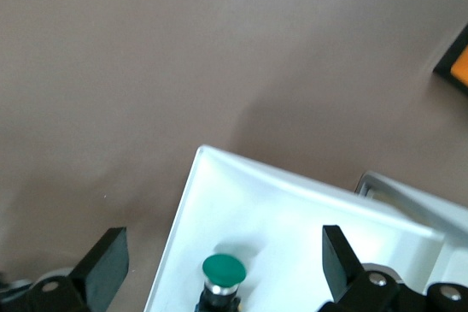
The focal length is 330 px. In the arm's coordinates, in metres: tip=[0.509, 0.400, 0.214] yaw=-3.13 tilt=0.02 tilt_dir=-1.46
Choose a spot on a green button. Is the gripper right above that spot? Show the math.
Green button: pixel (224, 270)
Going straight down, the gripper lands at: (233, 163)
Offset right in the picture ≈ -0.009 m
Offset up in the picture ≈ -0.089 m
Picture right, in the arm's axes = (cos(yaw), sin(yaw)) = (cos(-3.13), sin(-3.13)) = (-1.000, -0.012)
Picture up, in the arm's axes = (-sin(yaw), cos(yaw)) = (0.012, -1.000)
Move = offset right × picture right + offset up × picture up = -0.009 × (-1.000, -0.012) + (-0.089) × (0.012, -1.000) = (0.008, 0.089) m
New position = tip + move = (0.509, 0.400) + (0.008, 0.089) = (0.517, 0.489) m
Length of the move = √(0.008² + 0.089²) = 0.089 m
Lined up (within 0.02 m)? 0.089 ≥ 0.02, so no
